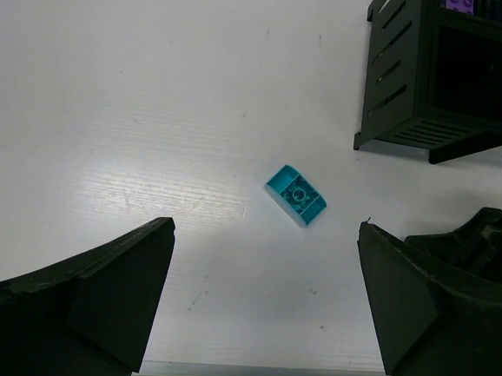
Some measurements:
Input: Must the end effector translate rightward to align with the black box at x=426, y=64? Return a boolean.
Output: true
Input: How far in front of the end effector tip, along its axis, is the purple lego in centimetres?
Output: 29.5
Input: lateral delta fingertips to the purple lego
Measure in centimetres. Positive means left.
Output: -18.9
Input: remaining end effector advance to the black box in centimetres?
Output: 18.3
